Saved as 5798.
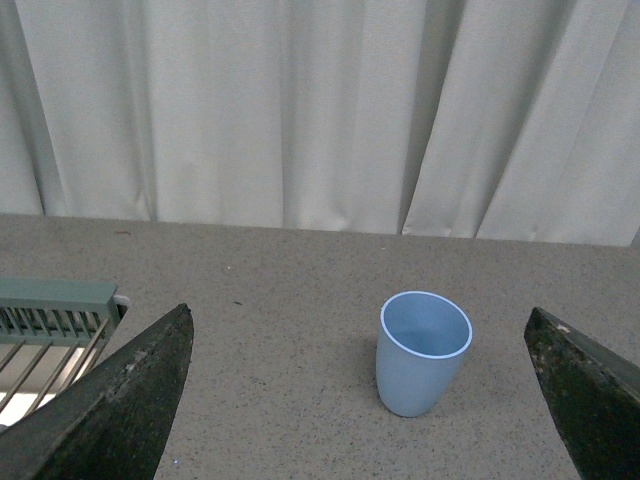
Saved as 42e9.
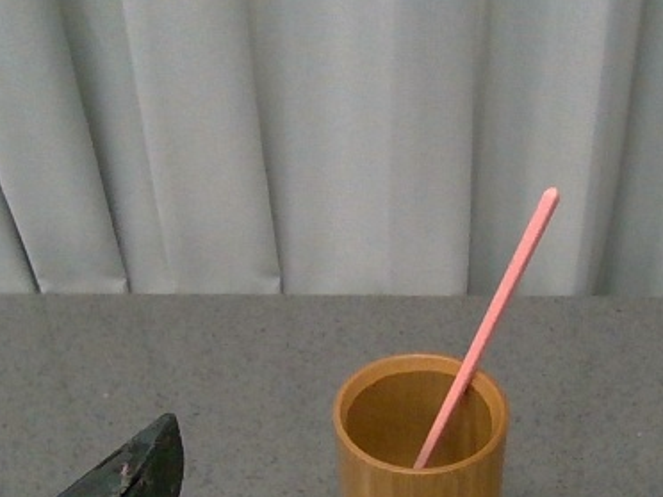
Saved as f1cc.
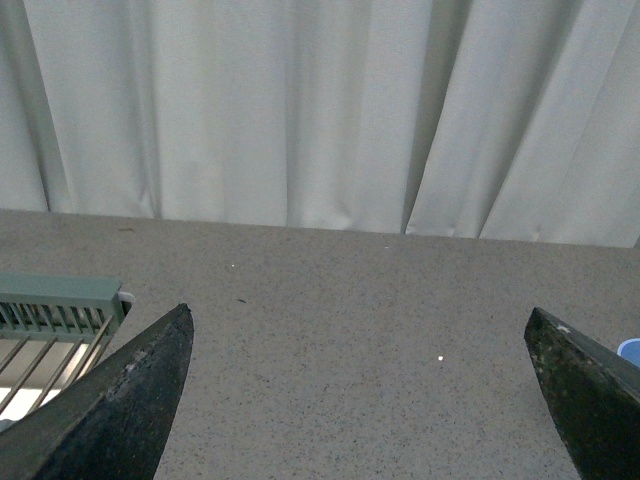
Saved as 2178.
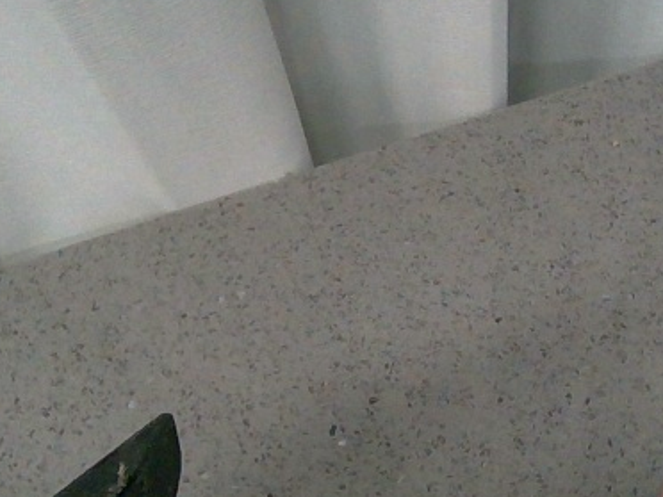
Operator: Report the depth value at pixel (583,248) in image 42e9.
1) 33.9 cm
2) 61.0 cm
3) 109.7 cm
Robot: 2
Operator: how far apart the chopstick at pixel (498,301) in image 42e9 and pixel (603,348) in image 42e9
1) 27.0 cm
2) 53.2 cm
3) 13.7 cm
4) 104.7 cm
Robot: 1
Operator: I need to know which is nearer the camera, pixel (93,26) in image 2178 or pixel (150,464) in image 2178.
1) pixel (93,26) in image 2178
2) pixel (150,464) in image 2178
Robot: 2
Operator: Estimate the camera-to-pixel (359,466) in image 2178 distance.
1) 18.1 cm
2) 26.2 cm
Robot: 2
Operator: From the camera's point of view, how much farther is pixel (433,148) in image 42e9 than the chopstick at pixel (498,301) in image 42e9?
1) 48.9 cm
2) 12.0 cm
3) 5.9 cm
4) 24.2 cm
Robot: 4
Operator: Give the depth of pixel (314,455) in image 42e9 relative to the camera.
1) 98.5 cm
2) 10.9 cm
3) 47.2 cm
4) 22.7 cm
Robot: 3
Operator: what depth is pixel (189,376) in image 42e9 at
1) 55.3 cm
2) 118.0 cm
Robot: 1
